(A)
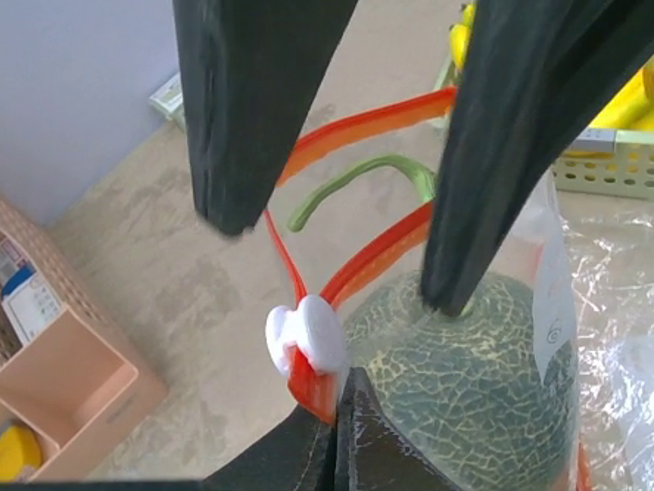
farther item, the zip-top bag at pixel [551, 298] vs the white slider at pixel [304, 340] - The zip-top bag
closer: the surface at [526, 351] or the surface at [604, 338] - The surface at [526, 351]
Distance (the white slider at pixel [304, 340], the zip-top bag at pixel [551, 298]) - 14 centimeters
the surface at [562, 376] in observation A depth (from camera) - 22 centimeters
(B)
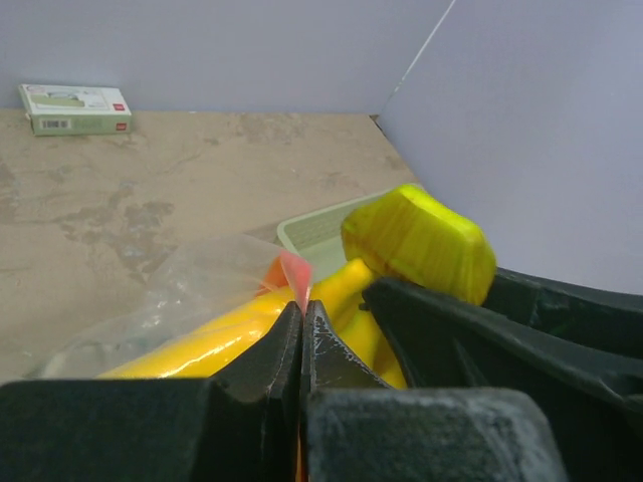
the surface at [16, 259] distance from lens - 38 centimeters
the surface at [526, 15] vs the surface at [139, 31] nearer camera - The surface at [139, 31]
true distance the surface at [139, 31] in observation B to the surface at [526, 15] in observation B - 60 centimeters
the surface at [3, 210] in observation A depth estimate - 61 centimeters
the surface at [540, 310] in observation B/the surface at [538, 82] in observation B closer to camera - The surface at [540, 310] in observation B
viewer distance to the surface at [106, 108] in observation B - 50 centimeters
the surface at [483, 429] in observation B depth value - 3 centimeters
